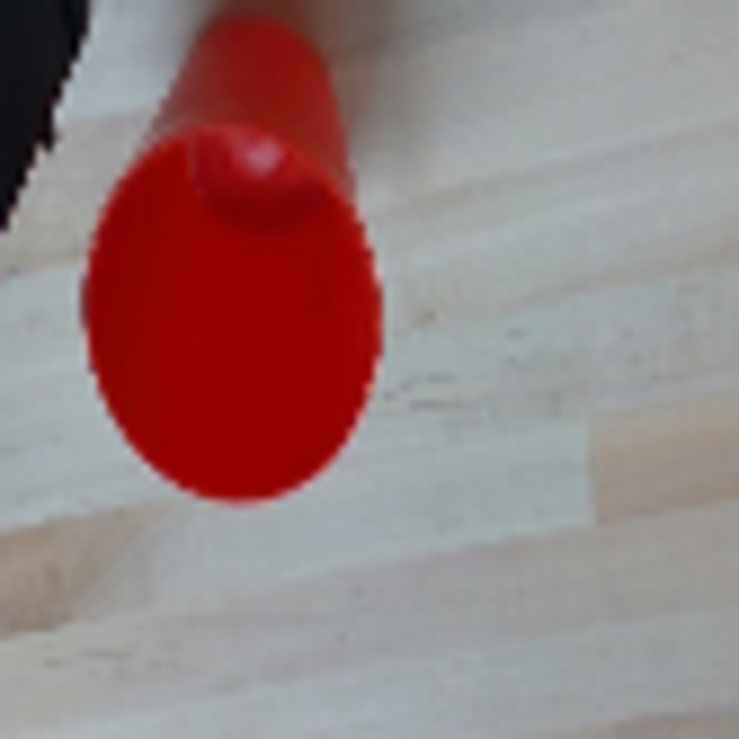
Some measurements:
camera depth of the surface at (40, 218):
34cm
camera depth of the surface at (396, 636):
40cm
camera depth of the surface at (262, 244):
33cm
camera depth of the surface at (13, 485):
37cm
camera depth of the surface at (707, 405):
37cm
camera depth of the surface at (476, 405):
38cm
